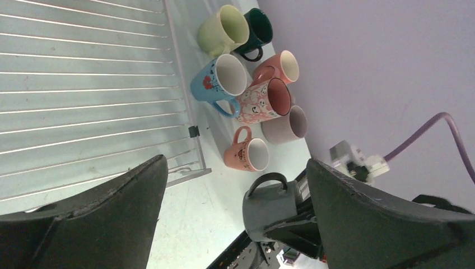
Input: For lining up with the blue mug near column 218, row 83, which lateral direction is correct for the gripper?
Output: Left
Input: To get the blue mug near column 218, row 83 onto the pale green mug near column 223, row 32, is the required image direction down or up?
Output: Up
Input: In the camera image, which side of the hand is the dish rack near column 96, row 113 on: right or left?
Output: Left
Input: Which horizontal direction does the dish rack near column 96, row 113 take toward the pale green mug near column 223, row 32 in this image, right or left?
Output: Right
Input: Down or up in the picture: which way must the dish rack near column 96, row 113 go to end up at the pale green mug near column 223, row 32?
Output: Up
